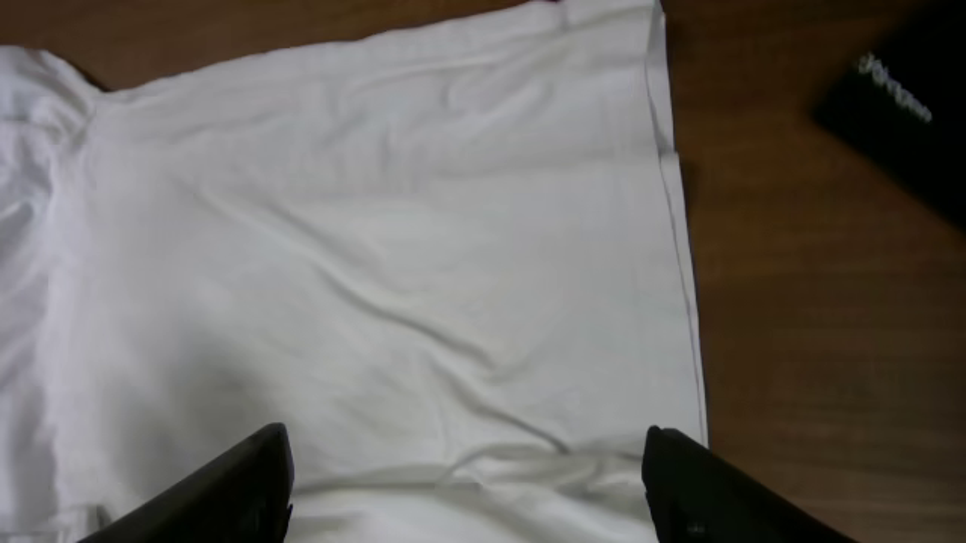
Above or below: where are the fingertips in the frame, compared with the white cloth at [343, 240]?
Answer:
The fingertips appear below the white cloth at [343, 240] in the frame.
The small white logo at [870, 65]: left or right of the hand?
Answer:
That's right.
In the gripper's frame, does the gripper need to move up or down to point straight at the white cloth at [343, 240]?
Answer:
Go down.
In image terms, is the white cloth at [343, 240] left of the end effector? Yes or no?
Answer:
Yes
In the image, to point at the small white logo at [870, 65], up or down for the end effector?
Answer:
Should be up.
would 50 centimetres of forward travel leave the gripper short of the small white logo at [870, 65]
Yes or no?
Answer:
No
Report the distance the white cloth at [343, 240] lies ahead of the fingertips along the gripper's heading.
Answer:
Roughly 25.4 centimetres ahead of the tips.
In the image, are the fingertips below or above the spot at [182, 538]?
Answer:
The fingertips appear above the spot at [182, 538] in the image.
